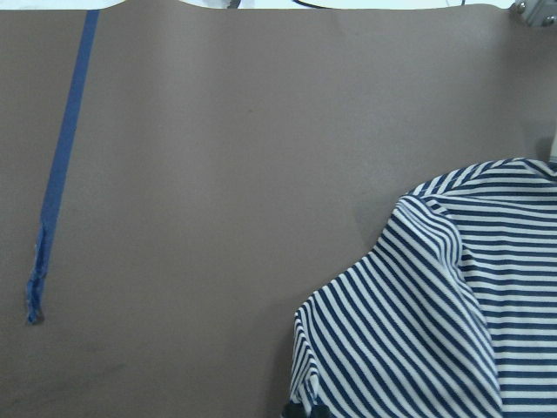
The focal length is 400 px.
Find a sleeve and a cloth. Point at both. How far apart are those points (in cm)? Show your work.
Sleeve: pixel (393, 340), depth ≈ 20.9 cm
Cloth: pixel (438, 326), depth ≈ 20.9 cm
Difference in the image plane ≈ 2.4 cm
Depth difference = 20.9 - 20.9 = 0.0 cm
Distance = sqrt(difference in the image plane^2 + depth difference^2) = sqrt(2.4^2 + 0.0^2) = 2.4 cm
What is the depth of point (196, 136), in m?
0.273
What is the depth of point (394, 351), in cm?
20.6
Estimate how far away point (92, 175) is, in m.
0.251
